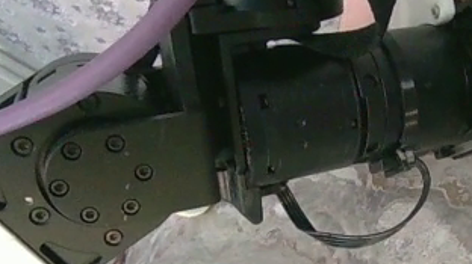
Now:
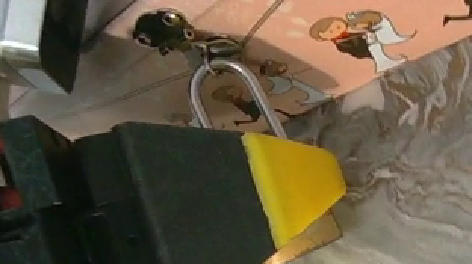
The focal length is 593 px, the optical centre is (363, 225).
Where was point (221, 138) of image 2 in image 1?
moved
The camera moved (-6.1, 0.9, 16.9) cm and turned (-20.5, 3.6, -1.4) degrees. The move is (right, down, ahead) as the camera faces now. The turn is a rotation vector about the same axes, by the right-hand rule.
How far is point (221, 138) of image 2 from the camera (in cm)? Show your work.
Match in image 1: it moved, so can't triangulate
Depth by eye ≈ 14.8 cm
